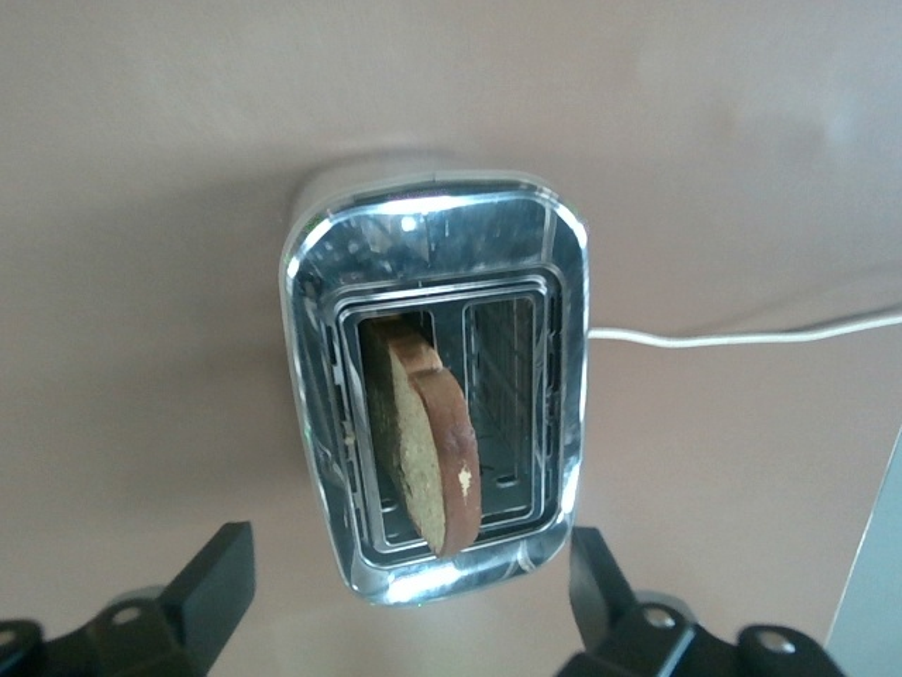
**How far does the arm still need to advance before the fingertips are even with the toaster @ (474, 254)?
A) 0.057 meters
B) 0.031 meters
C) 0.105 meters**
C) 0.105 meters

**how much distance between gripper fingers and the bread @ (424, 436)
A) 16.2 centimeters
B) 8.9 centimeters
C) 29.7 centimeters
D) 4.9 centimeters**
B) 8.9 centimeters

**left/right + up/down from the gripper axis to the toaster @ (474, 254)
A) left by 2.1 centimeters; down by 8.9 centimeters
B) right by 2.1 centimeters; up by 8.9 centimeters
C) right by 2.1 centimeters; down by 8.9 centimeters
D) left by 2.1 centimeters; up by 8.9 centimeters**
B) right by 2.1 centimeters; up by 8.9 centimeters

